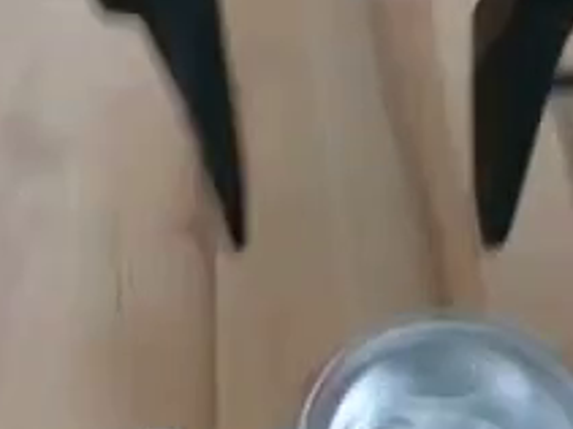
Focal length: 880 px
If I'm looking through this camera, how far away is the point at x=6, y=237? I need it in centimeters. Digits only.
30.5

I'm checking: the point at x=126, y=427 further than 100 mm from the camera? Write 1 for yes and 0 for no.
1

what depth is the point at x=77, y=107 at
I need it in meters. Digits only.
0.343

